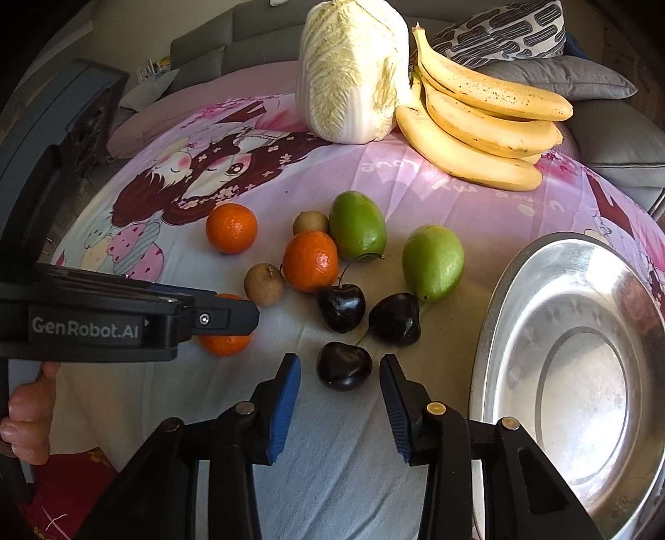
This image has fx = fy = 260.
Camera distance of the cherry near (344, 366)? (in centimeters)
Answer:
around 11.8 centimeters
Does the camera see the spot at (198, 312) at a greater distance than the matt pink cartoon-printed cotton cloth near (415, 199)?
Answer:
no
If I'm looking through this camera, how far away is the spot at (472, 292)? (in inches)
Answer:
around 5.7 inches
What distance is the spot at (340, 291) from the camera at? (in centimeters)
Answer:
around 13.8 centimeters
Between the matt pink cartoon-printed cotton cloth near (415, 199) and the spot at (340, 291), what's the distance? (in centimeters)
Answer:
around 10.9 centimeters
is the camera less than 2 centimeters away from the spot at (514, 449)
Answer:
no
